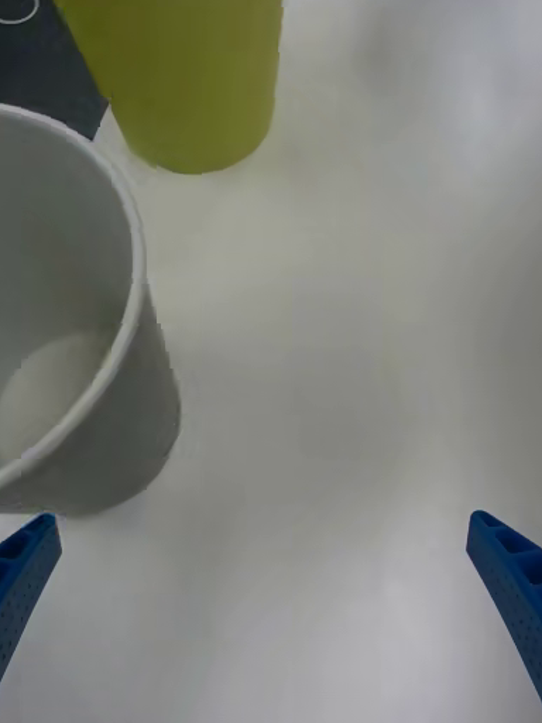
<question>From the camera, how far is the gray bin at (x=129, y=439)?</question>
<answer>0.308m</answer>
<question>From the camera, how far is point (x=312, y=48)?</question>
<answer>0.605m</answer>
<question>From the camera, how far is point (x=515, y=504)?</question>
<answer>0.425m</answer>
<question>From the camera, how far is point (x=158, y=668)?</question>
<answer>0.389m</answer>
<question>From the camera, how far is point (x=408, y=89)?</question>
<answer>0.580m</answer>
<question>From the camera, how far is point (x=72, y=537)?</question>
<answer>0.423m</answer>
